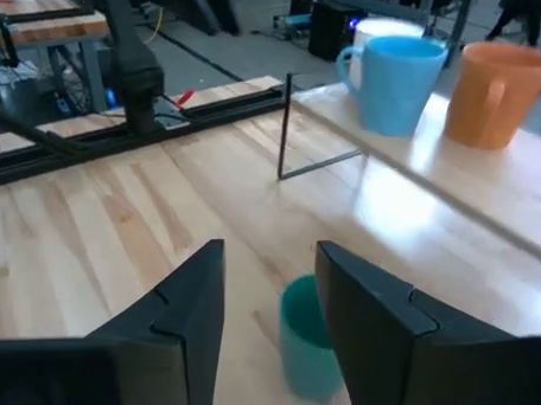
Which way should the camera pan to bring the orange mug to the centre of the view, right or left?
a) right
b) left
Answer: a) right
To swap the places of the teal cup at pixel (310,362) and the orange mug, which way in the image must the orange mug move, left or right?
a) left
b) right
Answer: a) left
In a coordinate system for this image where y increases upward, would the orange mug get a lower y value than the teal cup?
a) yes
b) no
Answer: b) no
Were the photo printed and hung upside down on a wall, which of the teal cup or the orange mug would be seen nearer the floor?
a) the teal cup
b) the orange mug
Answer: b) the orange mug
